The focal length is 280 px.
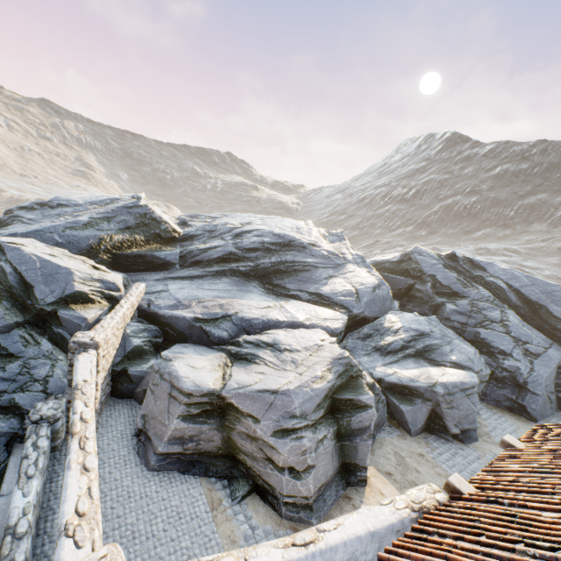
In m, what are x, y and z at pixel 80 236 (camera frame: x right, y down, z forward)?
(-9.75, -2.15, 13.65)

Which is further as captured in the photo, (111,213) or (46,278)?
(111,213)

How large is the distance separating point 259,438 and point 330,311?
781 cm

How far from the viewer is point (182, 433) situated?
7.93 metres

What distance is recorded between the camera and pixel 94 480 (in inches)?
175

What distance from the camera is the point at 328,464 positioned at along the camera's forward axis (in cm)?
786

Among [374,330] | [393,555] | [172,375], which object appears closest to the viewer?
[393,555]

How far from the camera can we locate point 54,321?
9.62 meters

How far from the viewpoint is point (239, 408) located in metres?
7.66

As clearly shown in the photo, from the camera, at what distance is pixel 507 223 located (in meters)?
70.6

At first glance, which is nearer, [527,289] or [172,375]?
[172,375]

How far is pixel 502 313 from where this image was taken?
17.8 metres

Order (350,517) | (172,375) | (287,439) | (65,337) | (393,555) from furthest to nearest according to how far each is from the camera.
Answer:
(65,337) > (172,375) > (287,439) > (350,517) > (393,555)

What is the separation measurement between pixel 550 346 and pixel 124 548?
70.0ft

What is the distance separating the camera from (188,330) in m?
11.7

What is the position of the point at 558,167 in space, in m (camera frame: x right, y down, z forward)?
(74.17, -30.02, 74.75)

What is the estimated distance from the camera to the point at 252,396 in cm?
773

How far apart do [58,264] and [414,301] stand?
2095 cm

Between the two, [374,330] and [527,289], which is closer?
[374,330]

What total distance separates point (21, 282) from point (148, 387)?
230 inches

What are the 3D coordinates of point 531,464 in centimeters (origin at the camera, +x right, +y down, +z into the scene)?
(535, 391, 597)

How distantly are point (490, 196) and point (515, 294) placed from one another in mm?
74737

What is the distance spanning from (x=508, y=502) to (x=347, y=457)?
15.2 feet
